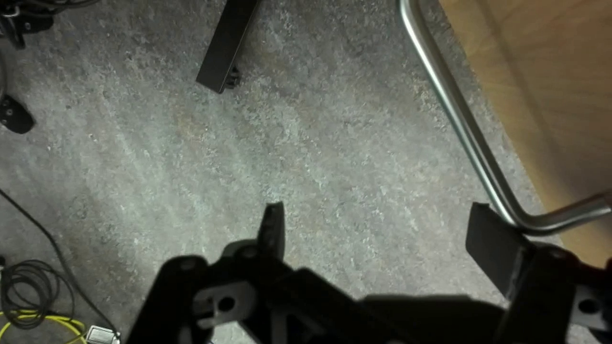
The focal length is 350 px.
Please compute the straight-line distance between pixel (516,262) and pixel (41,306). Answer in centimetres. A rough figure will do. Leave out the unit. 156
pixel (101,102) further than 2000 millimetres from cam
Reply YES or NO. NO
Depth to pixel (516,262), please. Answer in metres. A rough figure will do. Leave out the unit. 0.12
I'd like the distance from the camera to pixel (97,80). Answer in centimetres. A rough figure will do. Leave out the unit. 101
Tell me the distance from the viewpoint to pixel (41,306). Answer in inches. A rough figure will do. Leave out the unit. 49
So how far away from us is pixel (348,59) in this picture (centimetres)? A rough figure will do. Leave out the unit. 87
